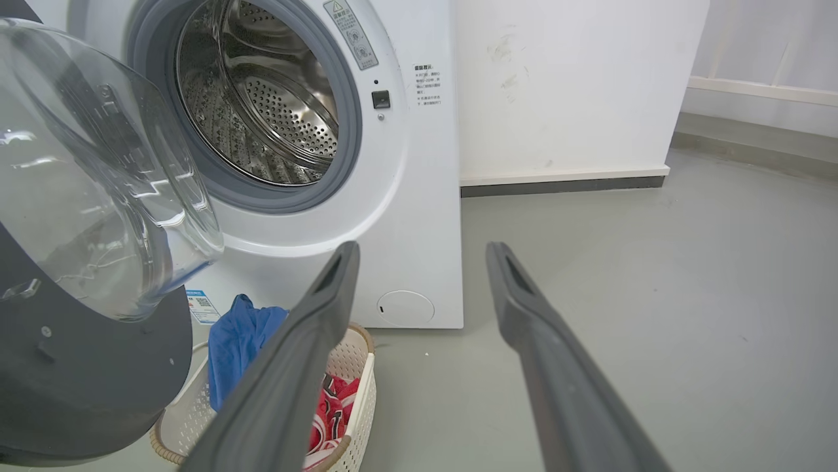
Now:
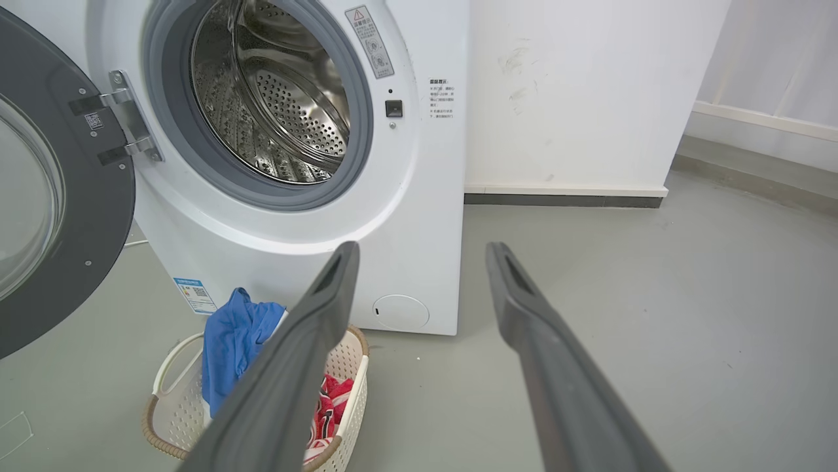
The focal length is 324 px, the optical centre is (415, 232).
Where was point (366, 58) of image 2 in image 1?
[348, 49]
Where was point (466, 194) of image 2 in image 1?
[463, 186]
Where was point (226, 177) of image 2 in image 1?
[220, 184]
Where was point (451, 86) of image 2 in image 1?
[436, 71]
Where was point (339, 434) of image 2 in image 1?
[348, 433]
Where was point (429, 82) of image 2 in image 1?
[414, 69]
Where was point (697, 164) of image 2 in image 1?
[697, 140]
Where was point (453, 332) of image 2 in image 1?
[460, 325]
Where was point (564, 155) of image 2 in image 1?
[560, 140]
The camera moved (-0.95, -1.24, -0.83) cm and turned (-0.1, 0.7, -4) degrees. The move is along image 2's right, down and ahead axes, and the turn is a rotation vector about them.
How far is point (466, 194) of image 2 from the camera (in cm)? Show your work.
Match in image 1: (463, 186)
Lens distortion: small
With the camera's turn undone = (463, 186) rotated by (0.1, -0.7, 4) degrees = (462, 189)
Shift in y = 189 − 194 = -5 px, too small to triangulate
Estimated depth ≈ 113.8 cm
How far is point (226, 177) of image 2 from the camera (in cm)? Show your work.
Match in image 1: (220, 184)
Lens distortion: small
With the camera's turn undone = (220, 184) rotated by (0.1, -0.7, 4) degrees = (218, 169)
Shift in x = 218 − 226 = -8 px, too small to triangulate
Estimated depth ≈ 54.6 cm
